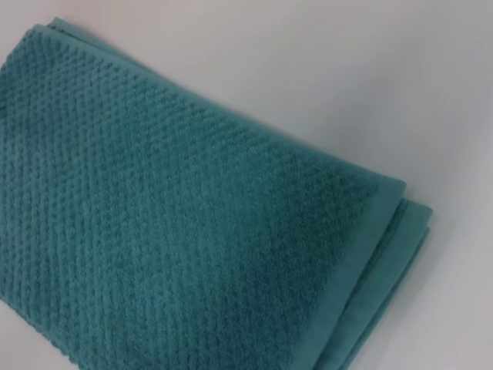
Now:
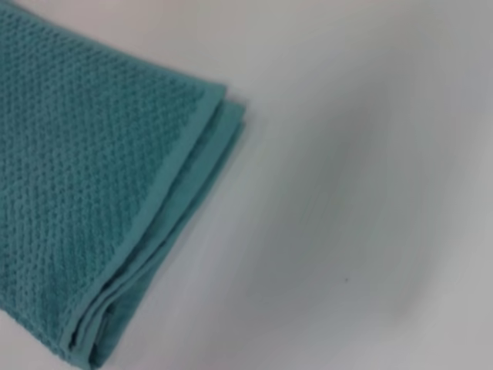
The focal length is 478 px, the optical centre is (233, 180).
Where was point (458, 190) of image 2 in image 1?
[484, 213]
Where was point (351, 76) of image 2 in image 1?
[382, 96]
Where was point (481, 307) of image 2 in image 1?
out of view
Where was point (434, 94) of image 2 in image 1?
[463, 117]
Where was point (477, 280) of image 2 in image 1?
out of view
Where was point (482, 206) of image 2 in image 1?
out of view
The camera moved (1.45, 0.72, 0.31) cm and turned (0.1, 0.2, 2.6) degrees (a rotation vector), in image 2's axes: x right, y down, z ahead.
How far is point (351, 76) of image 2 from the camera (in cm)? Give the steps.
Same point in image 1: (382, 96)
Lens distortion: small
Without the rotation = (382, 96) rotated by (-0.1, -0.2, -2.6) degrees = (376, 90)
Shift in x = 376 - 351 = 25 px
Pixels from centre = 376 - 233 = 143 px
Depth = (focal length * move right - pixels from centre * move ahead) / shift = (478 * 1.45 - 143 * 0.31) / 25 = (693.1 - 44.33) / 25 = 648.77 / 25 = 26.0 cm
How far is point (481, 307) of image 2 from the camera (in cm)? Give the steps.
Same point in image 1: out of view, so can't triangulate
Depth by eye ~ 25.0 cm
